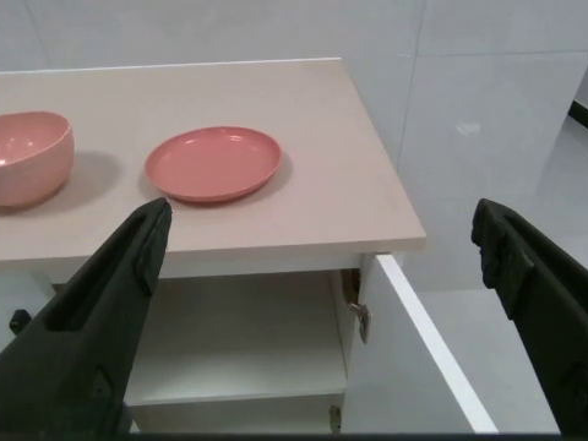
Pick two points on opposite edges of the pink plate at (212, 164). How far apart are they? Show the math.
Real span ≈ 16.5 cm
Edge pixels: (146, 164), (278, 164)
Span in the image = 278 - 146 = 132 px
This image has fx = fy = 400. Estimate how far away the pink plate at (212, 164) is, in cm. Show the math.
Depth = focal length · real span / span in the image = 400 · 16.5 / 132 = 50.0 cm
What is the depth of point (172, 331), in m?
0.743
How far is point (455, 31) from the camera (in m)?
0.835
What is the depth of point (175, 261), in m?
0.404
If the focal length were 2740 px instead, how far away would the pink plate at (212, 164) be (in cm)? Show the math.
Depth = focal length · real span / span in the image = 2740 · 16.5 / 132 = 342.5 cm
